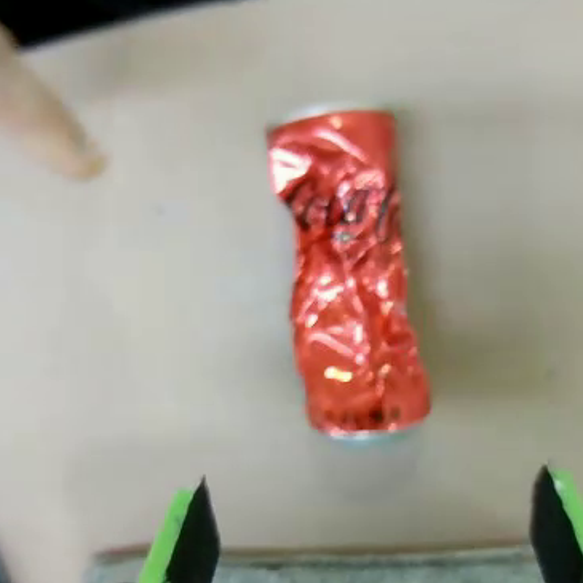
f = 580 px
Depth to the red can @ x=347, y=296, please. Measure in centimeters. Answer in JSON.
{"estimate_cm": 21.5}
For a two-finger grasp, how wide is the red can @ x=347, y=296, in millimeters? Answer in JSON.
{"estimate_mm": 42}
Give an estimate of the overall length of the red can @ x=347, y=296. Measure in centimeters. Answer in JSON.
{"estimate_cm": 11.8}
